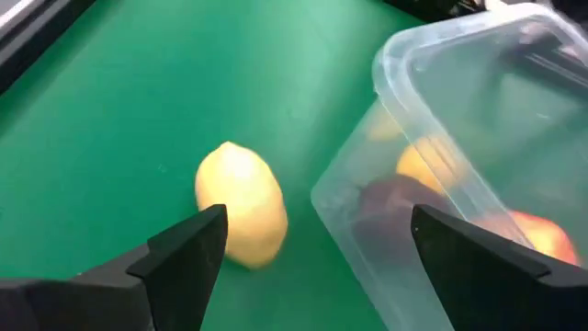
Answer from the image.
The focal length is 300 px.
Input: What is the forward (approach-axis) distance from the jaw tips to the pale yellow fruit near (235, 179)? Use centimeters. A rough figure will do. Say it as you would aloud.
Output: seven centimetres
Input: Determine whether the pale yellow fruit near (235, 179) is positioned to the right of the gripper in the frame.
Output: no
